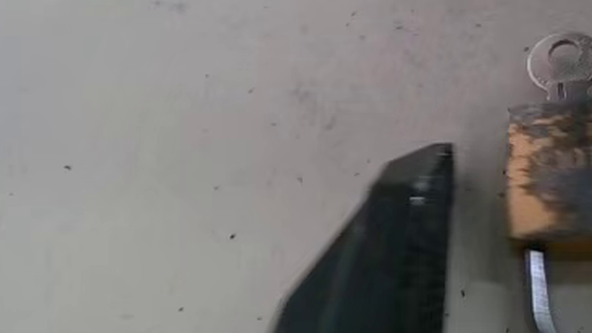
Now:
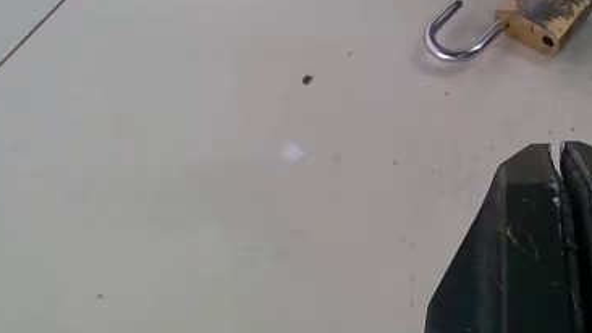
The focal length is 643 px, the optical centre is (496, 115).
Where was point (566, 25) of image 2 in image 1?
moved
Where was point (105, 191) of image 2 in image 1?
out of view
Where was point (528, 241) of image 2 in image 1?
on the gripper
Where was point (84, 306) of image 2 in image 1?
out of view
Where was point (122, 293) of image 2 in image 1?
out of view
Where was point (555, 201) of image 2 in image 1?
on the gripper
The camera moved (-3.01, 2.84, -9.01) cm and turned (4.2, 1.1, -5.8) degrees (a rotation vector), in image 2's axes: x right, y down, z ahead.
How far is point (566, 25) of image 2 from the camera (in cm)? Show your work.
In image 1: it moved, so can't triangulate
Depth by eye ≈ 19.6 cm
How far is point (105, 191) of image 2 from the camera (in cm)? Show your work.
In image 1: out of view, so can't triangulate
Depth by eye ≈ 16.6 cm
